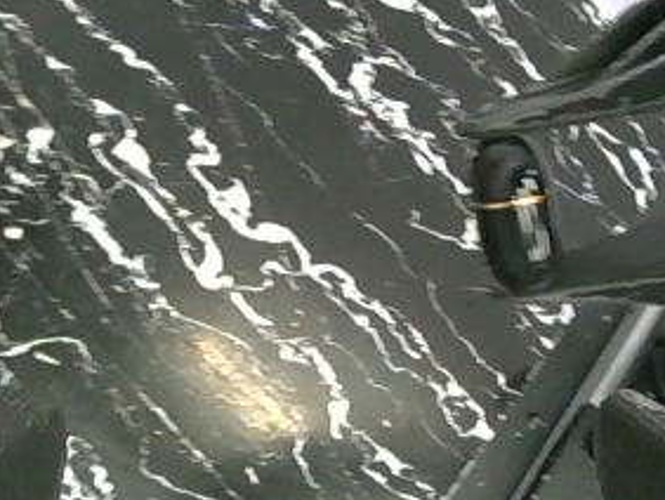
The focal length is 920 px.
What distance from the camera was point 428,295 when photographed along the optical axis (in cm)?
55.3

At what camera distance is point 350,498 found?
475mm

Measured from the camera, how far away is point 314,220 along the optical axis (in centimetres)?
53.5

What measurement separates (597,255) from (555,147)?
0.40 meters

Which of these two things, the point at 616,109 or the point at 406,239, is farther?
the point at 406,239

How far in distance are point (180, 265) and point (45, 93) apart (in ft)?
0.38

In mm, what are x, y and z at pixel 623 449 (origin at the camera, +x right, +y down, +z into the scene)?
(43, 29, 133)

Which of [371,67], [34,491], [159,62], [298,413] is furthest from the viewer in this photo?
[371,67]

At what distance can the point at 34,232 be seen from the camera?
1.479 ft

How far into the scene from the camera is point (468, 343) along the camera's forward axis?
554 millimetres

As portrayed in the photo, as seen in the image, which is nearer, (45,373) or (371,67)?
(45,373)

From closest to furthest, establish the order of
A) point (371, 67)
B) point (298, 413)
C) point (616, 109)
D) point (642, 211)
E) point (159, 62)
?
1. point (616, 109)
2. point (298, 413)
3. point (159, 62)
4. point (371, 67)
5. point (642, 211)

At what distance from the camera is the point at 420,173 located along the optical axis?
23.23 inches

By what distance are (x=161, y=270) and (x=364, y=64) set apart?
213mm

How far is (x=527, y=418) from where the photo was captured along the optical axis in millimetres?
553

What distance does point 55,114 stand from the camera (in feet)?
1.58

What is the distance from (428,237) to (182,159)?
0.16 meters

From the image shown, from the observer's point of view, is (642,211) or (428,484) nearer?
(428,484)

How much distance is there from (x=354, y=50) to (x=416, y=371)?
0.22 m

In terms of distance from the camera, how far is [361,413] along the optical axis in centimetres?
49.9

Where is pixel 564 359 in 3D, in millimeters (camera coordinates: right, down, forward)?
(149, 71, 588)

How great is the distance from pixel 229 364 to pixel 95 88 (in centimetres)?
16.6

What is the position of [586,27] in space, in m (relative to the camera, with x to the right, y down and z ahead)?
(0.203, -0.178, 0.740)
